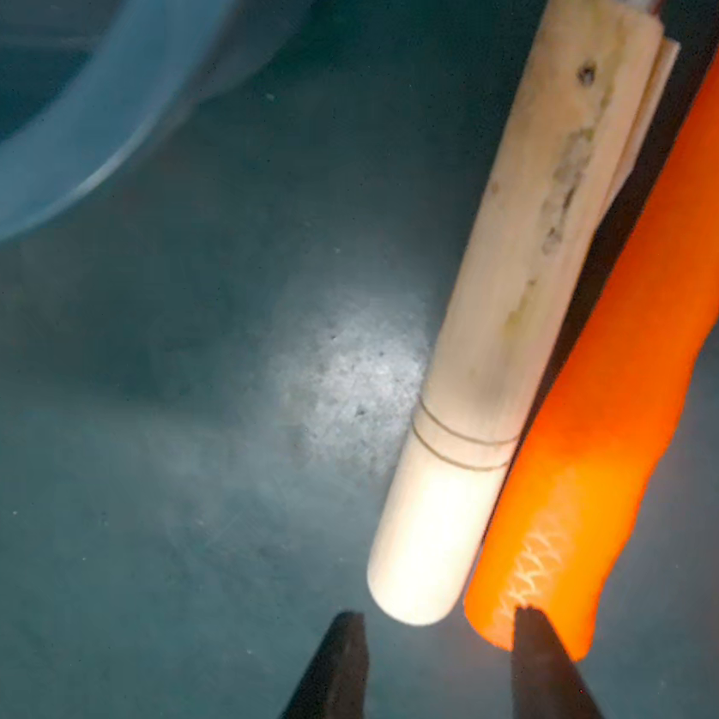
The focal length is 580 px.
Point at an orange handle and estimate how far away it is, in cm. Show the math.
Location: (608, 414)
Edge pixels: (612, 273), (717, 315)
Size in the image = √((717 - 612)² + (315 - 273)²) = 113 px
True size ≈ 2.1 cm
Depth = focal length · true size / size in the image = 580 · 2.1 / 113 = 10.8 cm
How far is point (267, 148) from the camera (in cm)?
12.5
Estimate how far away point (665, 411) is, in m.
0.12
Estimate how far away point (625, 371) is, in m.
0.11
